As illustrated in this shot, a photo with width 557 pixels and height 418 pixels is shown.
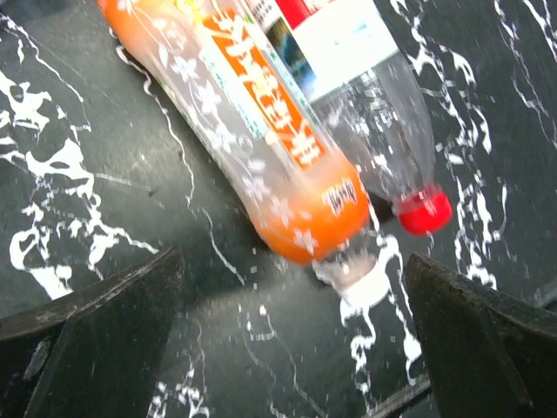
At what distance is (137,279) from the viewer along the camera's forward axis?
112 millimetres

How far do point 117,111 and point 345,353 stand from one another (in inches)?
8.34

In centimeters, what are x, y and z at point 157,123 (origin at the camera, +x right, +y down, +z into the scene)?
(-7.1, -5.1, 22.6)

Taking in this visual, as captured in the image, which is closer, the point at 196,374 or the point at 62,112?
the point at 62,112

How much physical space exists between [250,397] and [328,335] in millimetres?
64

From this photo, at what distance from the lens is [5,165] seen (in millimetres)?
207

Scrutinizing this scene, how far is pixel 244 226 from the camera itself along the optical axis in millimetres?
239

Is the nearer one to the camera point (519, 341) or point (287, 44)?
point (519, 341)

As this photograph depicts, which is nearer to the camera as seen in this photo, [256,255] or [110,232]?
[110,232]

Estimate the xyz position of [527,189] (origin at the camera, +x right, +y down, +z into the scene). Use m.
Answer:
(0.204, -0.016, 0.295)

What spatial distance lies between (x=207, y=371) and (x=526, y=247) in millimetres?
264

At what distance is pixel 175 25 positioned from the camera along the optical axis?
169 millimetres

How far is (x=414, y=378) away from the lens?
0.896 ft

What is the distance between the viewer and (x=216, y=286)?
23.5 centimetres

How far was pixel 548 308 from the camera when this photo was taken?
307 mm

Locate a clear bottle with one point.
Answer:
(370, 104)

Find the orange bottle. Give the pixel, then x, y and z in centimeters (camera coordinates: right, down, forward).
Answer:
[265,148], at (-0.6, -2.9, 18.0)

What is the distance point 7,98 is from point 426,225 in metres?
0.245

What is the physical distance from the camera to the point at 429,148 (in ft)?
0.679
